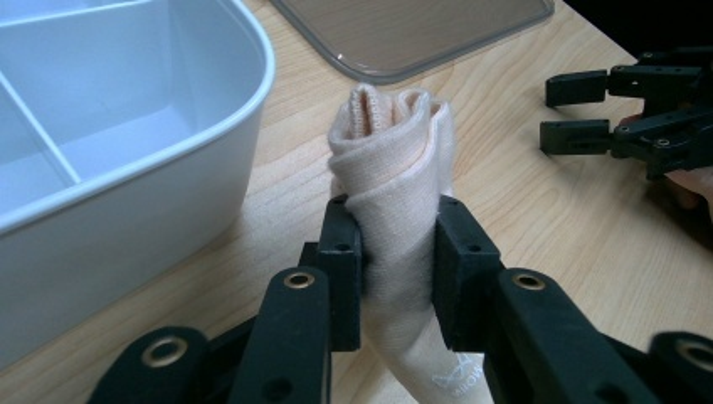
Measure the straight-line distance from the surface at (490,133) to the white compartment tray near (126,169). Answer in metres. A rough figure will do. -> About 0.23 m, straight-line.
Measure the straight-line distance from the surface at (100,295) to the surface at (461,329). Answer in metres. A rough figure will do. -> About 0.11 m, straight-line.
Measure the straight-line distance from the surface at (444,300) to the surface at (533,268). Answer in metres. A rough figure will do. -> About 0.14 m, straight-line.
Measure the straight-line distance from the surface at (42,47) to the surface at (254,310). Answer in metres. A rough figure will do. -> About 0.11 m, straight-line.
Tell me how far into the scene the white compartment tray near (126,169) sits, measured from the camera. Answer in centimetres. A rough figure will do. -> 7 cm, roughly.
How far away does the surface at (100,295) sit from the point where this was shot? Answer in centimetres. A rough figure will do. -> About 12 cm.
